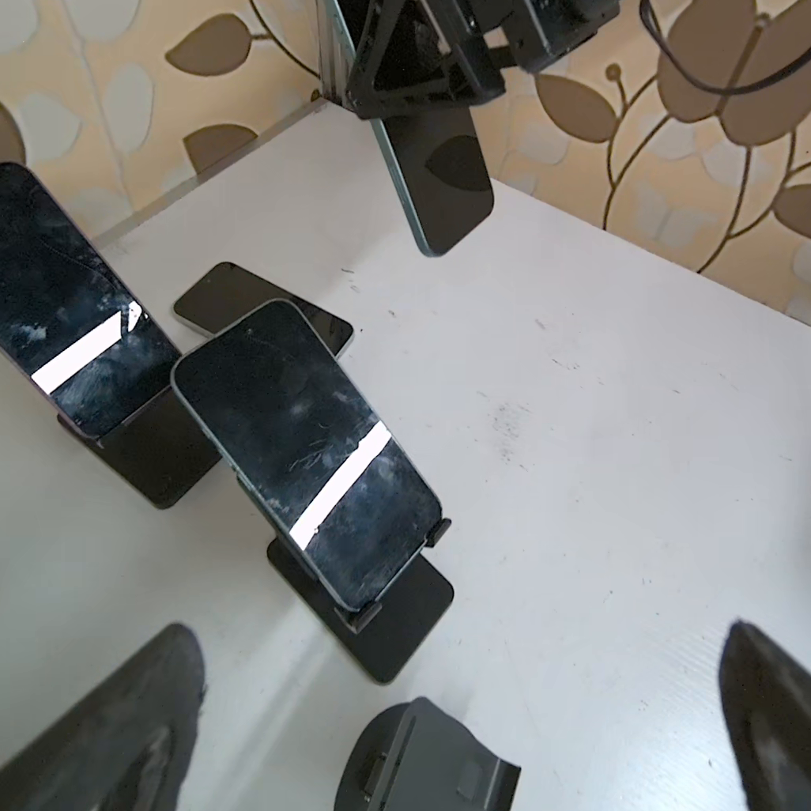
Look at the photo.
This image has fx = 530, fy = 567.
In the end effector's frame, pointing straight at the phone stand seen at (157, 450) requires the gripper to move down.
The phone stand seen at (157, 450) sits 36.5 centimetres from the gripper's fingertips.
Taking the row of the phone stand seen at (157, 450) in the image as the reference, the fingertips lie below it.
